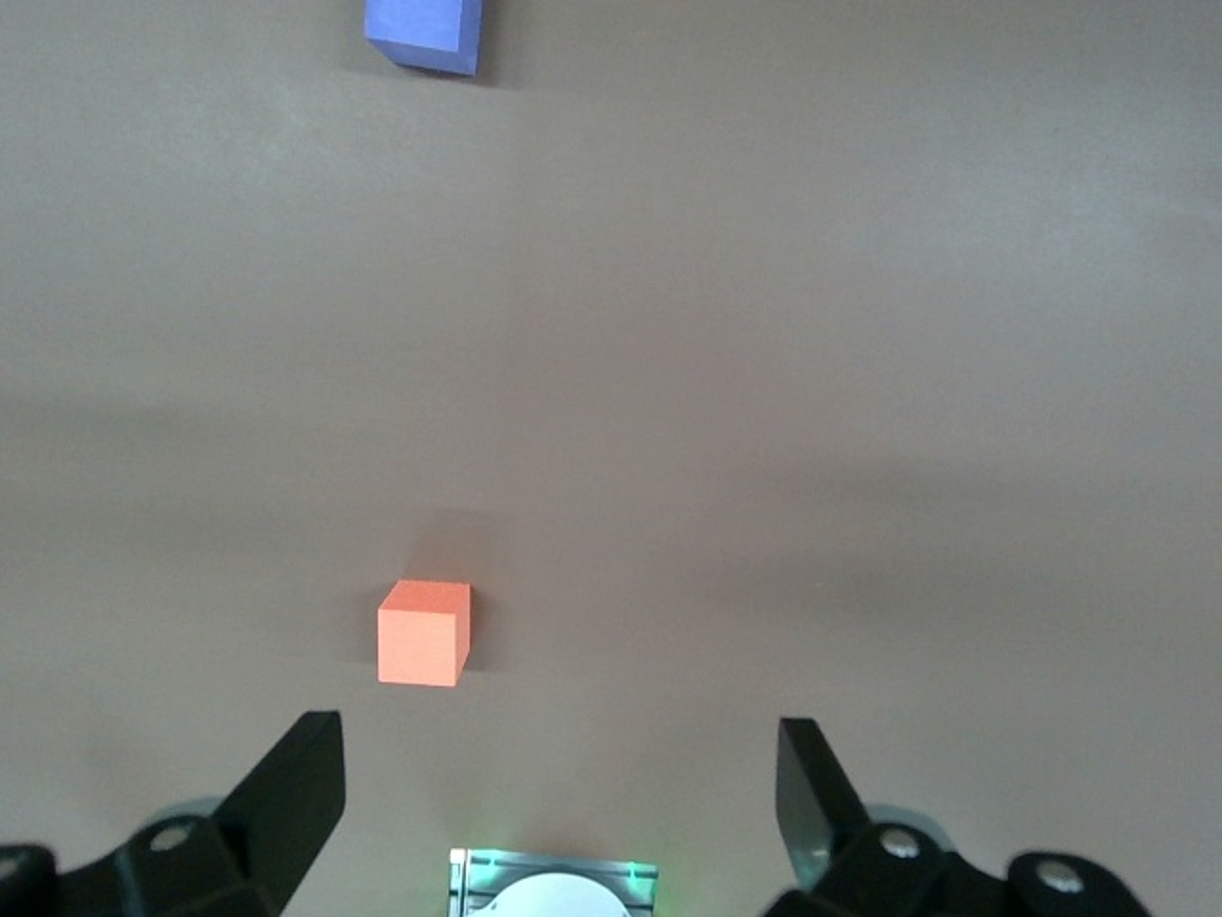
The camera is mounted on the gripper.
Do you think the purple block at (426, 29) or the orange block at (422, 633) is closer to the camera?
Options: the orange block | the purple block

the purple block

